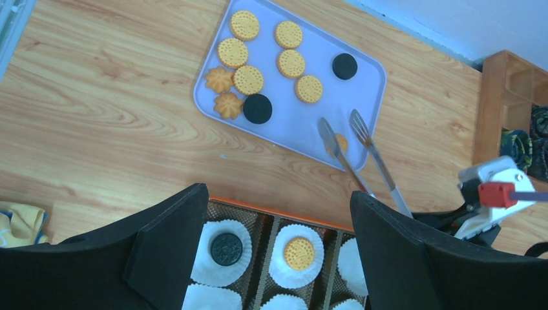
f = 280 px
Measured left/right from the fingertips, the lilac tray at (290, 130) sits 1.5 cm right.
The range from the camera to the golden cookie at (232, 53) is 42.9 cm.
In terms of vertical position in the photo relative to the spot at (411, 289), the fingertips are further up.
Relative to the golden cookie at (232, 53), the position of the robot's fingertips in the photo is lower.
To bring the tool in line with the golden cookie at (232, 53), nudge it left.
